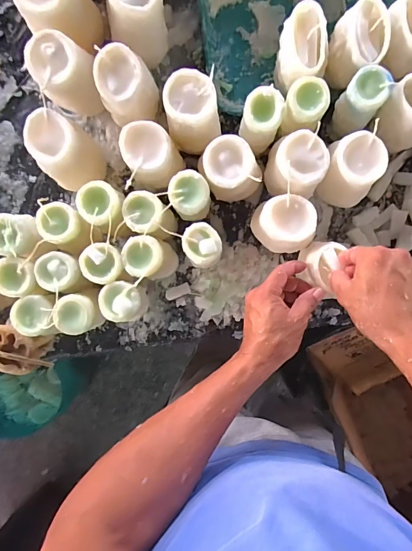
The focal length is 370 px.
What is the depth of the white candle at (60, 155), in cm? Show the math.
Edges: (28, 115), (103, 180)
Real span ≈ 13.2 cm
Span in pixels = √((103 - 28)² + (180 - 115)²) = 99 px
Distance = focal length × real span / span in pixels = 370 × 13.2 / 99 = 49.3 cm
